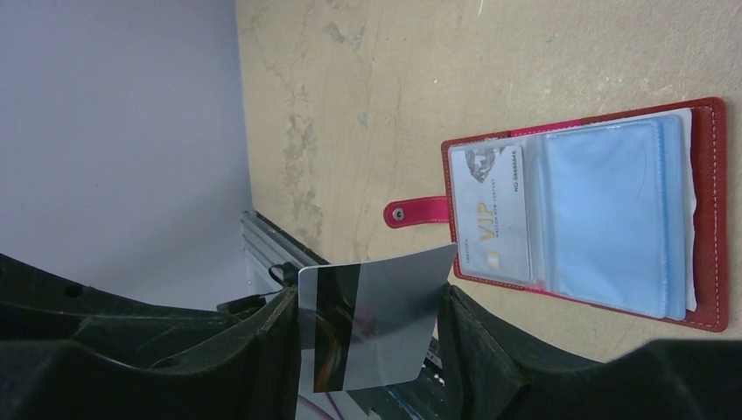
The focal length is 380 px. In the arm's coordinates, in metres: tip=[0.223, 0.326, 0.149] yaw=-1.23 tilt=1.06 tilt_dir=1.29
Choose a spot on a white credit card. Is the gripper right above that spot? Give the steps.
White credit card: pixel (486, 166)
Spot straight below the gripper: (554, 226)
Error right in the image ~ -0.049 m
Error up in the image ~ 0.028 m
Image right, in the arm's axes = (cos(yaw), sin(yaw)) = (cos(-1.23), sin(-1.23)) = (0.334, -0.942)
Image up, in the arm's axes = (-sin(yaw), cos(yaw)) = (0.942, 0.334)
Move = error right * image right + error up * image up = -0.049 * (0.334, -0.942) + 0.028 * (0.942, 0.334) = (0.010, 0.056) m
New position = tip + move = (0.223, 0.326) + (0.010, 0.056) = (0.233, 0.382) m
Distance to move = sqrt(0.010**2 + 0.056**2) = 0.057 m
Lined up (within 0.02 m)? 0.057 >= 0.02, so no
